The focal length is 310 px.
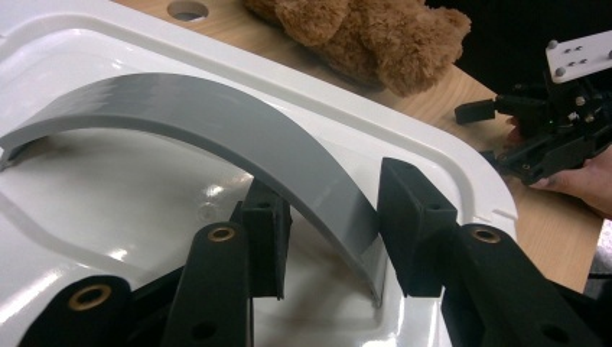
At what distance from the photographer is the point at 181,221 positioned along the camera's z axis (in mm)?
135

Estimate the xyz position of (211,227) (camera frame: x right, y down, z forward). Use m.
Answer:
(-0.022, 0.013, 0.074)

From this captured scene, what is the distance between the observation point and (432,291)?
3.24 inches

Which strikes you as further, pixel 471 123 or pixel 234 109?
pixel 471 123

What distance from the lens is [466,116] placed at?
0.360m

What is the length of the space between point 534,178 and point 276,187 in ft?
0.936

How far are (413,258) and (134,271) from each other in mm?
100

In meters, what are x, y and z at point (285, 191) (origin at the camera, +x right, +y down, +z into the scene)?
(-0.005, 0.004, 0.079)

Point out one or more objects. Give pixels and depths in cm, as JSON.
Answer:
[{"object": "grey handle", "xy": [217, 123], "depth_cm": 8.0}, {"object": "glossy white lid", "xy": [87, 210], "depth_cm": 12.4}]

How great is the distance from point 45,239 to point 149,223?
34 mm

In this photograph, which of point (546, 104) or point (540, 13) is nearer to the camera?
point (546, 104)

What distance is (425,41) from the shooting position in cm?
26.5

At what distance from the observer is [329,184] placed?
0.306ft

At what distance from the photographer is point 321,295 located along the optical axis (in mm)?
128

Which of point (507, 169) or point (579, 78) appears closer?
point (579, 78)

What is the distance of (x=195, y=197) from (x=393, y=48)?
0.226m

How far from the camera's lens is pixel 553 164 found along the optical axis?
10.68 inches

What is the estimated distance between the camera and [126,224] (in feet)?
0.416
